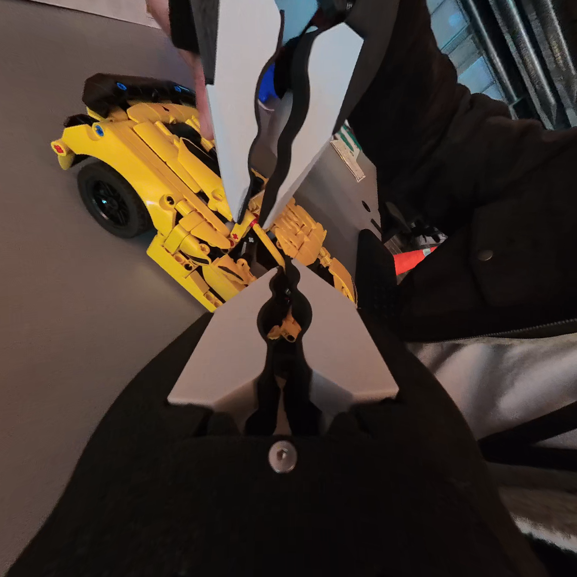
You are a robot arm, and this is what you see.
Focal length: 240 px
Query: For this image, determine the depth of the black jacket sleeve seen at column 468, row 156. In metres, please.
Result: Looks like 0.304 metres.
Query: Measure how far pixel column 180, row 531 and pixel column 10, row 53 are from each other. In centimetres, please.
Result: 29.7 centimetres
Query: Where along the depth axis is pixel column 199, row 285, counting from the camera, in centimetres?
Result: Roughly 16.3 centimetres from the viewpoint.
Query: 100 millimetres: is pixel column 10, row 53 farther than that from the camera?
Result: Yes.
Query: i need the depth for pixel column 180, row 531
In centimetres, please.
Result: 4.0 centimetres from the camera.
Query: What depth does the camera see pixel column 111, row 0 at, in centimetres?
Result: 25.2 centimetres, roughly.
